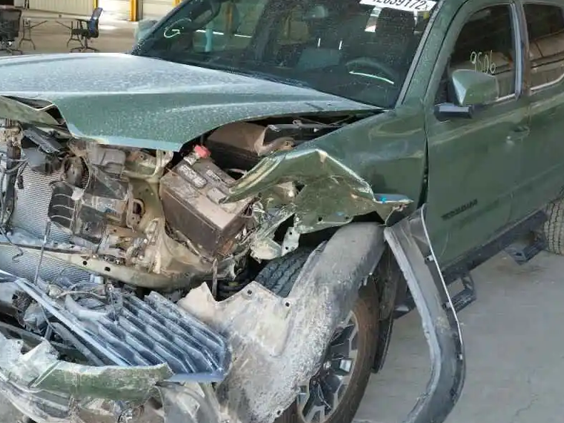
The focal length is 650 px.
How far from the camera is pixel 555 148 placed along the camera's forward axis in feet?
13.4

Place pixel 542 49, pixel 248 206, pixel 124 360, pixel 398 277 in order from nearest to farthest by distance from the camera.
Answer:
1. pixel 124 360
2. pixel 248 206
3. pixel 398 277
4. pixel 542 49

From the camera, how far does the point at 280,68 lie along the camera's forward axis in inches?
127

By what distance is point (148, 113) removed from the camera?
222 cm

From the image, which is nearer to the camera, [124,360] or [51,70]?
[124,360]

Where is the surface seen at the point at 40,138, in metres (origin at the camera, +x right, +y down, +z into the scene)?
(-0.94, -0.29, 2.48)

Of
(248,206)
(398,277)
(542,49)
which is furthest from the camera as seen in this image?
(542,49)

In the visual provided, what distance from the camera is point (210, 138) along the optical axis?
258 cm

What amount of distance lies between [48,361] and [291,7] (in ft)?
7.48

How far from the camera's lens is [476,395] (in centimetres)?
334

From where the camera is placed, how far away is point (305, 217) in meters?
2.37

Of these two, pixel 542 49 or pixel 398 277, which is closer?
pixel 398 277

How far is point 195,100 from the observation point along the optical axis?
7.93ft

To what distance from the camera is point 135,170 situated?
95.0 inches

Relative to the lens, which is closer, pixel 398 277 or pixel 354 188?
pixel 354 188

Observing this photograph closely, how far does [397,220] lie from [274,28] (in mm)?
1361

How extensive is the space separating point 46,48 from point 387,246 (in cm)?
1595

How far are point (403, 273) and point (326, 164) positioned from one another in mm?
612

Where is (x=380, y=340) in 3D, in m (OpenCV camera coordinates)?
(0.42, 0.56, 2.88)

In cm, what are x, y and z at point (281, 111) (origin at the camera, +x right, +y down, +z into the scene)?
(0, -37, 241)

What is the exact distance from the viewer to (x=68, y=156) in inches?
101

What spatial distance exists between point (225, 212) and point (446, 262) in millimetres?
1432

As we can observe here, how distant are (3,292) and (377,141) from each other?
1.54 metres
